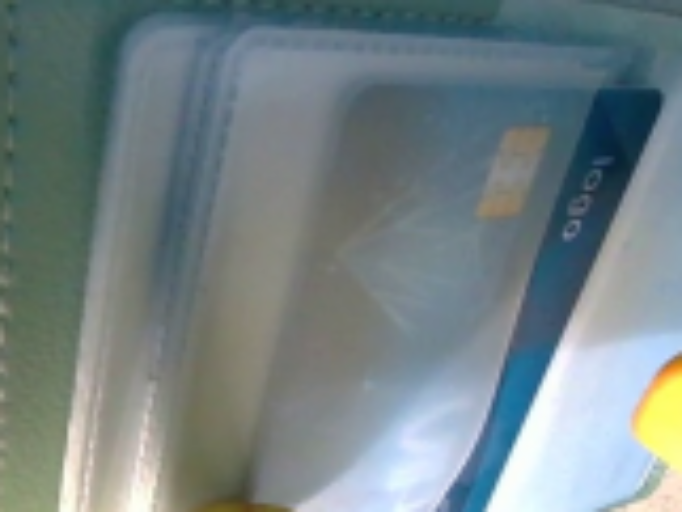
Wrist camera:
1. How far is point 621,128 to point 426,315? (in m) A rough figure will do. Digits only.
0.04
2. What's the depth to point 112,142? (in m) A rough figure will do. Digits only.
0.06
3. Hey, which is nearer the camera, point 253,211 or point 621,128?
point 253,211
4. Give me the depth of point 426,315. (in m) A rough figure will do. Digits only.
0.09
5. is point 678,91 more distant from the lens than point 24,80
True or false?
True.
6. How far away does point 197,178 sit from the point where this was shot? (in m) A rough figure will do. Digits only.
0.07
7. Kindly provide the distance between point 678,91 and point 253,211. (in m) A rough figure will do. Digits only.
0.07
